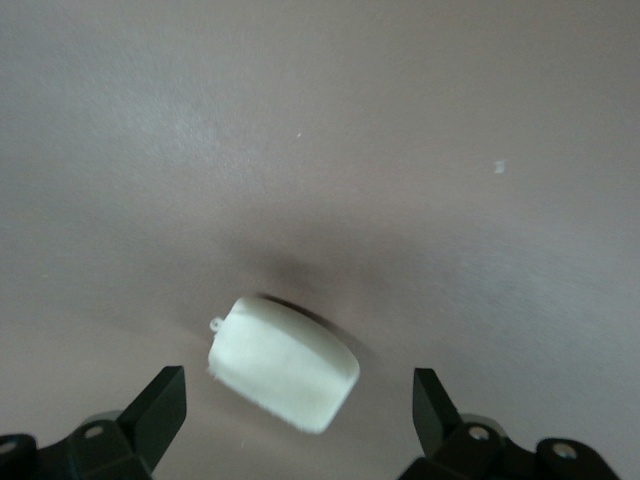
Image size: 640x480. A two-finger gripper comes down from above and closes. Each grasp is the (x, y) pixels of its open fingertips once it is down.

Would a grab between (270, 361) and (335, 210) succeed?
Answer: No

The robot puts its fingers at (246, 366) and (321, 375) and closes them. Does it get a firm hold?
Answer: No

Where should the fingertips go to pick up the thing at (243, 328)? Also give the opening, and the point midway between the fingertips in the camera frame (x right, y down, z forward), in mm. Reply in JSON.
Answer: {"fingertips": [[251, 421], [332, 274]], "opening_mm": 86, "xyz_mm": [-16, 52, 193]}

